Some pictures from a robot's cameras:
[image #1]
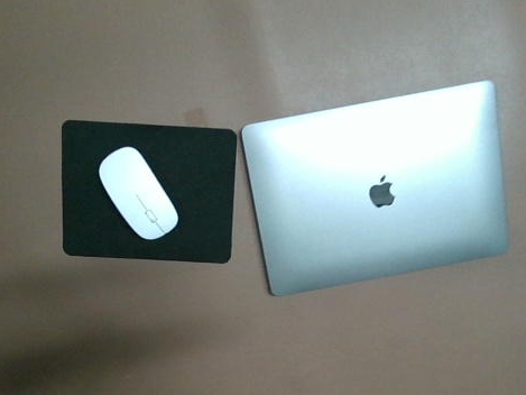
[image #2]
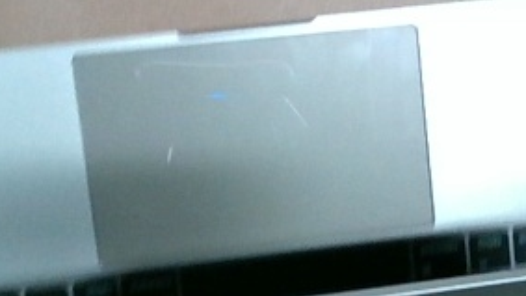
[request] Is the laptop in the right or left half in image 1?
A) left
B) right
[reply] B
